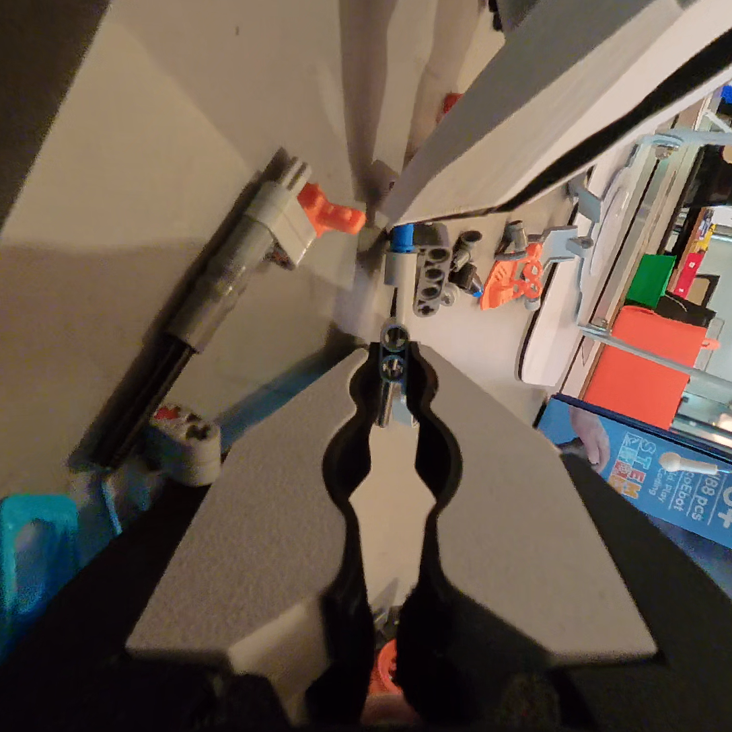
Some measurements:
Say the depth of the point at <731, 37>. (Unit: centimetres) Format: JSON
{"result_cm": 10.1}
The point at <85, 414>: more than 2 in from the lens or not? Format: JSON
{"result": true}
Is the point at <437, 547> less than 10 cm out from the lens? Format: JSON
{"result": true}
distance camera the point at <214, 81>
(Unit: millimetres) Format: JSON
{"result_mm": 86}
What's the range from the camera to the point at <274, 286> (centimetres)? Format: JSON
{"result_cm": 11.2}
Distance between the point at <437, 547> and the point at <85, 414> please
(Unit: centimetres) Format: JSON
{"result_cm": 5.7}
